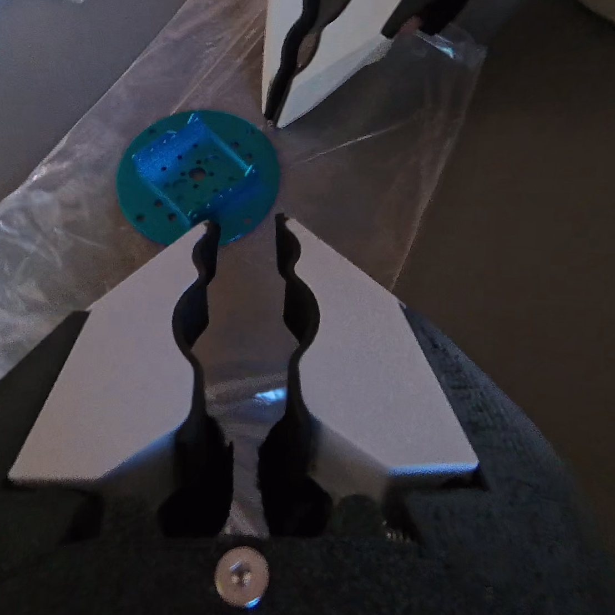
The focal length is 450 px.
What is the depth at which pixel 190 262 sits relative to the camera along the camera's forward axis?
0.347ft

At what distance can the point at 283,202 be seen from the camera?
0.209 m

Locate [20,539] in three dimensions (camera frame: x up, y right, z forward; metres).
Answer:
(-0.029, -0.037, 0.055)

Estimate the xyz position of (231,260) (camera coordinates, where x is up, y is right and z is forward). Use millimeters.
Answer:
(23, -37, 198)

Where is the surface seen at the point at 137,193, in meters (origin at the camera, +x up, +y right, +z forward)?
(0.056, -0.083, 0.201)

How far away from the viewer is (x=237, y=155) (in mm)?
210

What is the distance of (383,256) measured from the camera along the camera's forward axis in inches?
8.10

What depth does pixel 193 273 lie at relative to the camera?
0.102 metres

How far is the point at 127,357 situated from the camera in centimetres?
8.0

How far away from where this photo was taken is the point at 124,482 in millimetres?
64

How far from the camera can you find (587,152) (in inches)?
9.20

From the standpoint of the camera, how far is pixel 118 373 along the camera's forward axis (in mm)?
77
